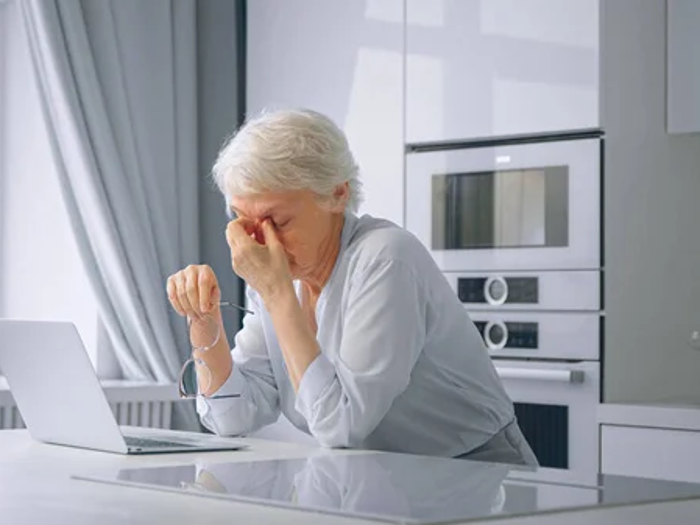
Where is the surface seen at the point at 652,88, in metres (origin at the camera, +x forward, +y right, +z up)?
(3.46, 0.75, 0.43)

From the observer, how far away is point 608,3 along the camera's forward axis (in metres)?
3.35

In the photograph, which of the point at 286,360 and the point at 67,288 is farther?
the point at 67,288

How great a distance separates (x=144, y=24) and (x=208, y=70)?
10.6 inches

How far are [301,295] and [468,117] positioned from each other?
43.0 inches

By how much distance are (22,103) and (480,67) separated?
1.50 m

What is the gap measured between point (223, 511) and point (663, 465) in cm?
193

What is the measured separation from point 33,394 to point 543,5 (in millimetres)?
1734

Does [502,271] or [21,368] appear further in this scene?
[502,271]

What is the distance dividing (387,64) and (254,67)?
0.55m

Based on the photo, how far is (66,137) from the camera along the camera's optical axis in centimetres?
393

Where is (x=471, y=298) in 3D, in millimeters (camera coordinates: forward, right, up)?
(3584, 313, -92)

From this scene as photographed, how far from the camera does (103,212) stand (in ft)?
12.9

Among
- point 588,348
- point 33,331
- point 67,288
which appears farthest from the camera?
point 67,288

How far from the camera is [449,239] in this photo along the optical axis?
3.65m

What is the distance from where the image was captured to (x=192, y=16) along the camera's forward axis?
4.35 meters

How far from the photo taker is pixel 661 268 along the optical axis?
347cm

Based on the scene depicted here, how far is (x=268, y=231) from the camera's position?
2.47 m

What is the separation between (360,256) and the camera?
7.79ft

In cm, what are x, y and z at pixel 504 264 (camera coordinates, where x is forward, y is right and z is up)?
(352, 39, 0)

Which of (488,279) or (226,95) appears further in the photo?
(226,95)

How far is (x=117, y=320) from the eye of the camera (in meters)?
4.07

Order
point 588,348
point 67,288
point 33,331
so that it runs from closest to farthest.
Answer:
point 33,331 → point 588,348 → point 67,288
